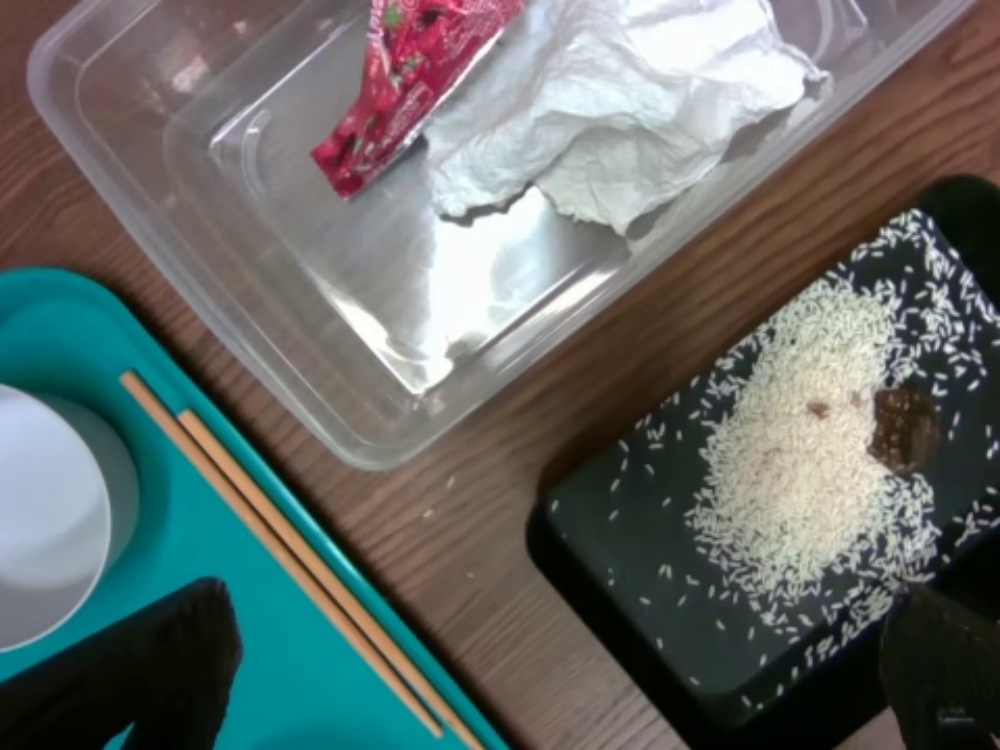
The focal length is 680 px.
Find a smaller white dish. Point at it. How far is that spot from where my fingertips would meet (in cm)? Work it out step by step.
Where the fingertips would meet: at (555, 620), depth: about 9.5 cm
Smaller white dish: at (13, 465), depth: about 32.3 cm
Forward = object depth - fingertip depth = 32.3 - 9.5 = 22.8 cm
Right of the fingertips: about -26.2 cm
Down from the fingertips: about 1.0 cm
Straight-line distance = sqrt(forward^2 + right^2 + down^2) = sqrt(22.8^2 + (-26.2)^2 + 1.0^2) = 34.7 cm
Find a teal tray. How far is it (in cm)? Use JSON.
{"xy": [42, 334], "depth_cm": 32.3}
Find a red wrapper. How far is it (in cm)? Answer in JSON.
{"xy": [430, 34], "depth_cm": 28.5}
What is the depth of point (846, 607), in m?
0.36
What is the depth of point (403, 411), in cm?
33.7
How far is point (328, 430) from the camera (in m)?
0.23
